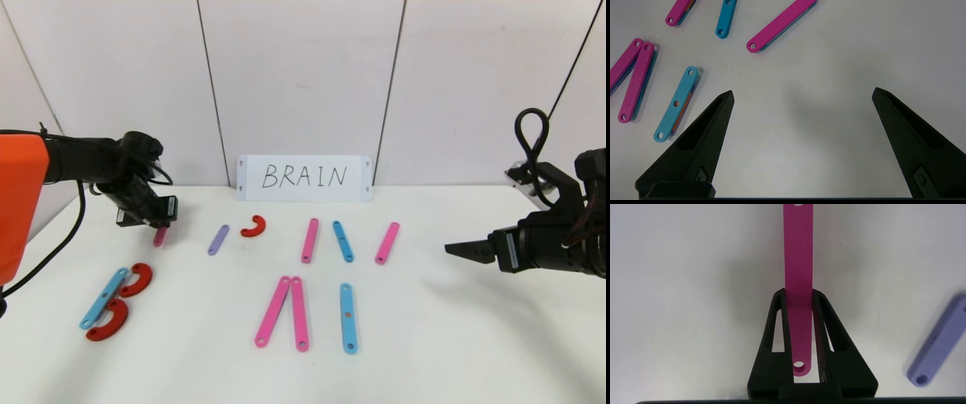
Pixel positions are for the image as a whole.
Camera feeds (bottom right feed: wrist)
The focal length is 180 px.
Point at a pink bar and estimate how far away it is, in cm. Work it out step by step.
Pixel: (798, 287)
Opposite edges: (785, 290), (812, 290)
Size in pixels = 812 - 785 = 27 px
Real size ~ 1.7 cm
Depth = focal length * real size / size in pixels = 180 * 1.7 / 27 = 11.3 cm
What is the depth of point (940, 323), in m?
0.149
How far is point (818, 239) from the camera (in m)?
0.136
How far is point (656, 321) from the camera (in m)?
0.151
